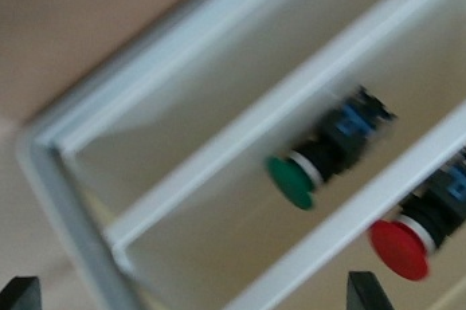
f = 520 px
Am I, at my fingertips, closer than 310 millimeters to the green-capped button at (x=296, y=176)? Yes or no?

yes

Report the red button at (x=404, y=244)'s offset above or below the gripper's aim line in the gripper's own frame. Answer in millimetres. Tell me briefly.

Move 28 millimeters down.

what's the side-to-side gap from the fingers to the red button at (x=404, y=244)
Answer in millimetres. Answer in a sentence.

Compared with the fingertips, the red button at (x=404, y=244) sits off to the side by 101 millimeters to the right.

